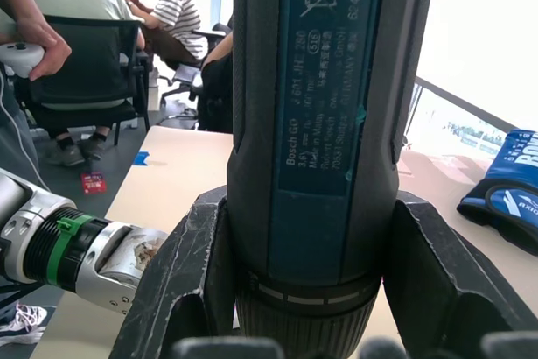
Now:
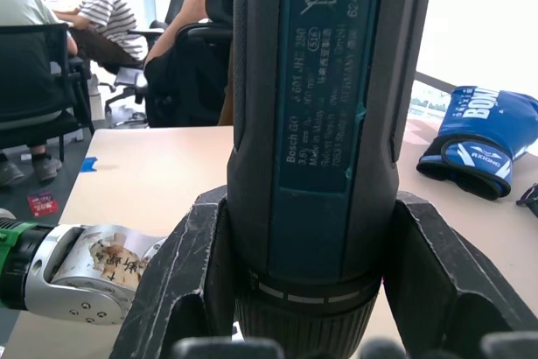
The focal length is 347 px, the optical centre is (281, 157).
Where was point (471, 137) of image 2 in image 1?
[520, 186]
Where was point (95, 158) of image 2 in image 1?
[148, 153]
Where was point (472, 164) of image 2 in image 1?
[518, 214]
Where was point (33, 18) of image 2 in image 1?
[112, 14]
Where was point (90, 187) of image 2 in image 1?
[140, 181]
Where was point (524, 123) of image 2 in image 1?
out of view
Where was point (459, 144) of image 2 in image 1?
[507, 191]
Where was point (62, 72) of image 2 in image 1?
[129, 63]
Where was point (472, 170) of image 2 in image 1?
[517, 220]
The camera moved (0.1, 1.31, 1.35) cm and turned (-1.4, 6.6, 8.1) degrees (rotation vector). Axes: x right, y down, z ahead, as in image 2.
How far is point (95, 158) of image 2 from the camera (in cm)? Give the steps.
Match in image 1: (148, 153)
Lens distortion: small
With the camera's turn undone = (148, 153) rotated by (1.4, -6.6, -8.1) degrees = (100, 167)
Disparity in y = 167 - 158 = 9 px, too small to triangulate
Depth by eye ≈ 48.8 cm
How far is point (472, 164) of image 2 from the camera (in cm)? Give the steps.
Match in image 1: (518, 214)
Lens distortion: small
With the camera's turn undone = (518, 214) rotated by (1.4, -6.6, -8.1) degrees = (468, 173)
Disparity in y = 173 - 164 = 9 px, too small to triangulate
Depth by eye ≈ 50.2 cm
